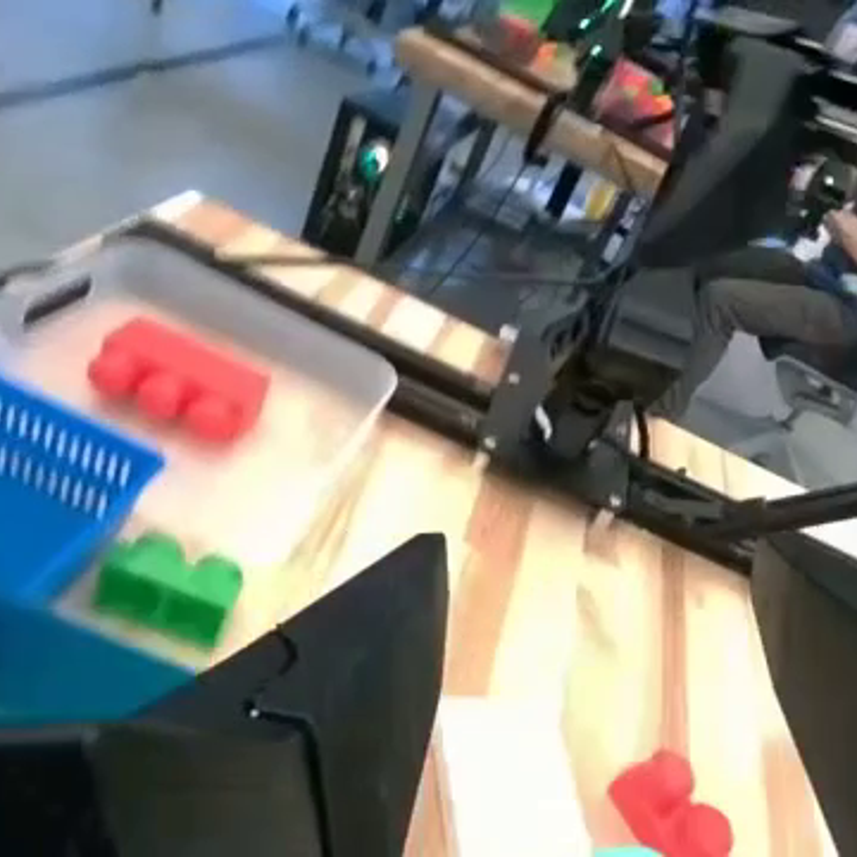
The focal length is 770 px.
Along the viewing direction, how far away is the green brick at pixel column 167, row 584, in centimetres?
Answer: 37.0 centimetres.
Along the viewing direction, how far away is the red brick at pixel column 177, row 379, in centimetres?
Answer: 48.0 centimetres.
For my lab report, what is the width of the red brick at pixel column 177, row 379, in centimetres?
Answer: 6.4 centimetres.
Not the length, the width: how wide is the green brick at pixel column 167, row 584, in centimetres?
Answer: 4.2 centimetres.
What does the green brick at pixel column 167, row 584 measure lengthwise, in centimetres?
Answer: 6.4 centimetres.
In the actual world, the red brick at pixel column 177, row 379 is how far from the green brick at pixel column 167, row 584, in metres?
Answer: 0.161 metres.
